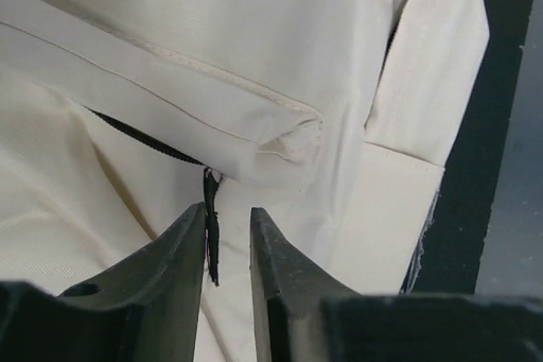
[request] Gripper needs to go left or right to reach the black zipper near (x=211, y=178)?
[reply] Left.
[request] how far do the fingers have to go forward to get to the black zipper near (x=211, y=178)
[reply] Approx. 4.2 centimetres.
